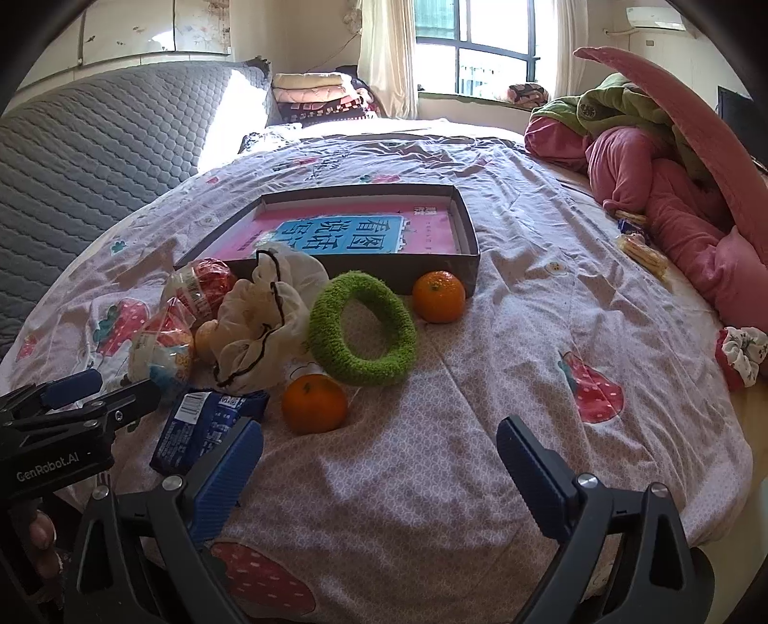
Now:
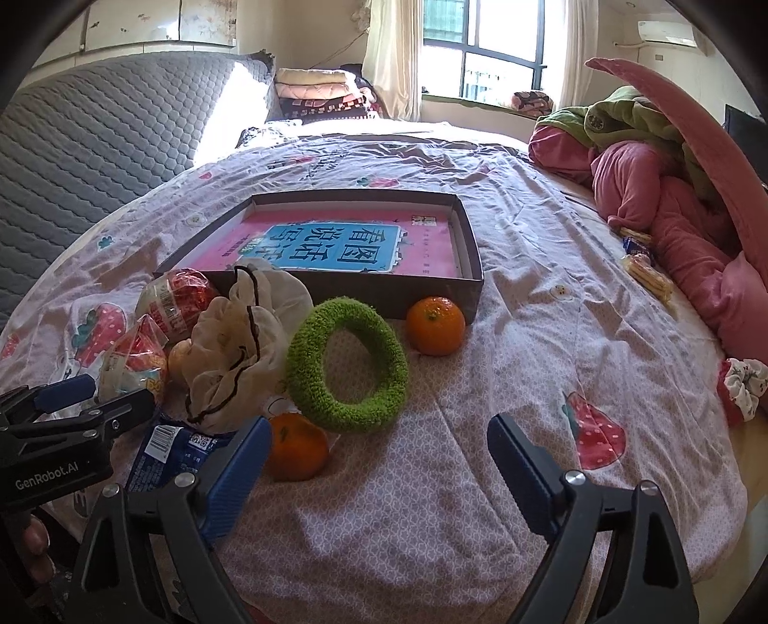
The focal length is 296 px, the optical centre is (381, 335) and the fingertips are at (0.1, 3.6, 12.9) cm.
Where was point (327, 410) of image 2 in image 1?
[346, 362]
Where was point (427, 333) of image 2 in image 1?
[432, 304]
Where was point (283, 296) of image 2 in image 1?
[302, 273]
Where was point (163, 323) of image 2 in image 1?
[189, 306]
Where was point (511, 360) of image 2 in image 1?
[509, 325]
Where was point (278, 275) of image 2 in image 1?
[296, 257]
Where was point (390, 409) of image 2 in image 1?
[402, 364]
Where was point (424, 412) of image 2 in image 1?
[432, 370]
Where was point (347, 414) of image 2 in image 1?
[363, 366]
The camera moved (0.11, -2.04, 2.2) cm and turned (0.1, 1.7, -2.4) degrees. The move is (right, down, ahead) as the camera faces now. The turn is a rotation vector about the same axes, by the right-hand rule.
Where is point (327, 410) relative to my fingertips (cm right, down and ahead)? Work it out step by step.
Same point in image 1: (346, 362)
Lens distortion: small
Corrected for the turn = (346, 362) rotated by (-0.1, -1.7, 2.4) degrees = (336, 361)
Disparity in y = 361 − 410 = -49 px
Pixels from centre = 361 − 335 = 26 px
Depth = (focal length × move down − pixels from centre × move ahead) / disparity = (296 × (-2.04) − 26 × 2.2) / (-49) = (-603.84 − 57.2) / (-49) = -661.04 / (-49) = 13.5 cm
Right of the camera = (x − centre x) × depth / focal length = (327 − 381) × 13.5 / 296 = -2.5 cm
Down from the camera = (y − centre y) × depth / focal length = (410 − 335) × 13.5 / 296 = 3.4 cm
Offset = (right, down, depth) − fingertips = (-2.5, 3.4, 13.5) − (0.1, 3.6, 12.9) = (-2.6, -0.2, 0.6) cm
Would the fingertips close on that exact spot? maybe
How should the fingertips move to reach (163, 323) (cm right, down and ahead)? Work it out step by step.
Same point in image 1: (189, 306)
Lens distortion: too large to triangulate
Depth by eye ≈ 17.7 cm
Right of the camera ≈ -16.3 cm
Down from the camera ≈ -1.0 cm
Offset = (right, down, depth) − fingertips = (-16.3, -1.0, 17.7) − (0.1, 3.6, 12.9) = (-16.4, -4.6, 4.8) cm
Would the fingertips close on that exact spot? no
